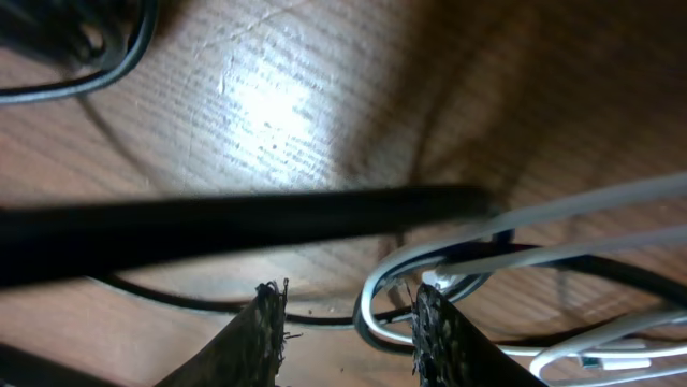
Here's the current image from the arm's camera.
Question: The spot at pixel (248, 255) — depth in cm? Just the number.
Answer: 14.5

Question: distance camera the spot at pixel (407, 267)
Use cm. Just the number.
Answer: 12.8

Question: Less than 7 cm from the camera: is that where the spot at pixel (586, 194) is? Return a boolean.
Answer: False

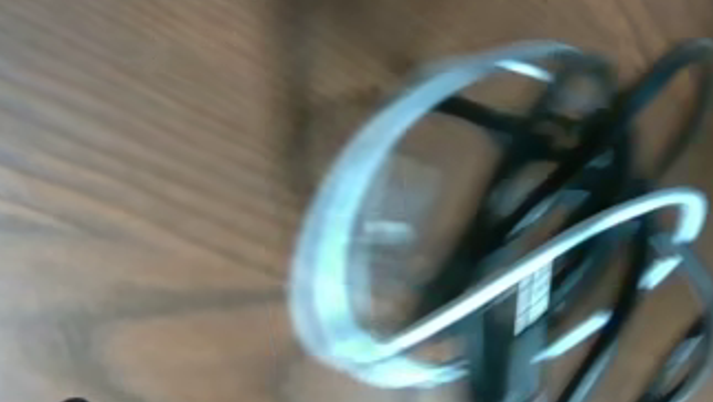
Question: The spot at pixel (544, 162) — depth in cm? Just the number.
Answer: 37.2

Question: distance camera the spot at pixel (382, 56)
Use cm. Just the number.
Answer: 30.0

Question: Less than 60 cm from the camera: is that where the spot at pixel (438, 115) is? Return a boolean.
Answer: True

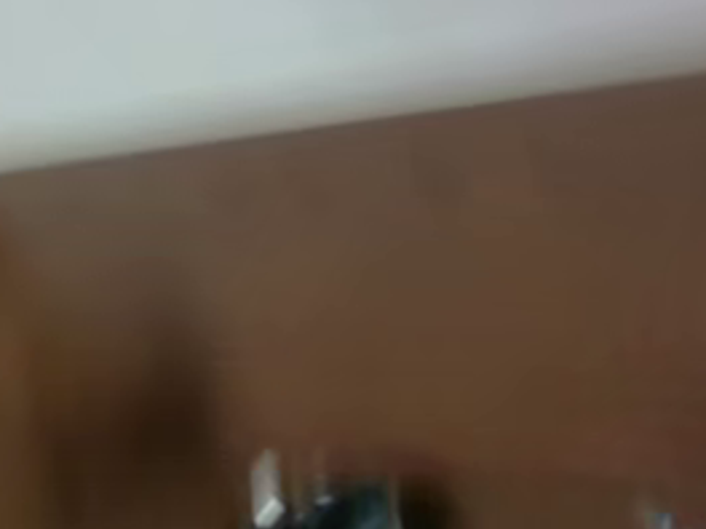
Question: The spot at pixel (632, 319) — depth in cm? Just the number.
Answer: 49.3

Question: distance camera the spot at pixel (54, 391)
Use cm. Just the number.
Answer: 64.0

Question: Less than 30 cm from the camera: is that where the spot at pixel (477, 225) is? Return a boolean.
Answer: False

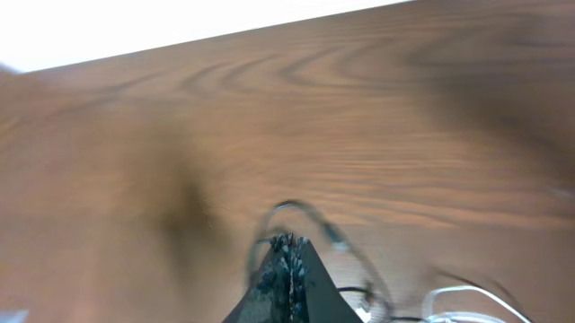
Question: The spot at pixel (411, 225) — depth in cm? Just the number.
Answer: 38.6

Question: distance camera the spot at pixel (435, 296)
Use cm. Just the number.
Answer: 35.9

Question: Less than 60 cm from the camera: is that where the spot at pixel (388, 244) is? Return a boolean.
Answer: True

